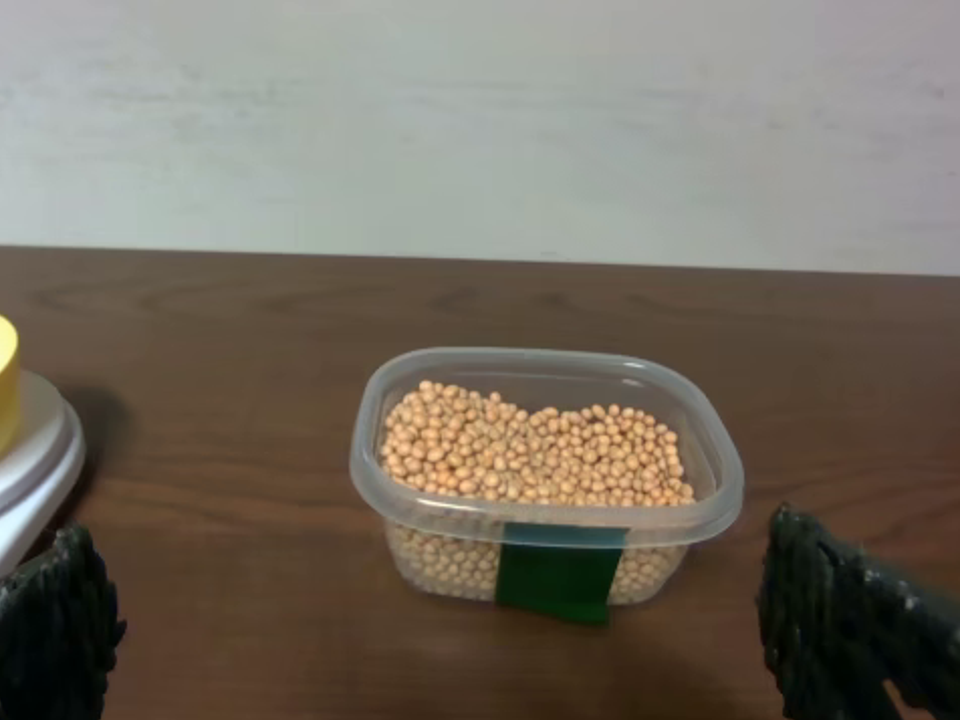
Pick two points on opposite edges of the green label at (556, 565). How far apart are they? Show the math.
Real size ≈ 4.9 cm
Edge pixels: (500, 553), (612, 578)
Apparent size = √((612 − 500)² + (578 − 553)²) = 115 px
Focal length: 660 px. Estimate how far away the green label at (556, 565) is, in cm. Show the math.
Distance = focal length × real size / apparent size = 660 × 4.9 / 115 = 28.1 cm
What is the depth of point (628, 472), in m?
0.301
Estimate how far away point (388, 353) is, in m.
0.479
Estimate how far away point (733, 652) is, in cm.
27.6
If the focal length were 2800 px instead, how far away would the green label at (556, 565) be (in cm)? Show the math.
Distance = focal length × real size / apparent size = 2800 × 4.9 / 115 = 119.3 cm
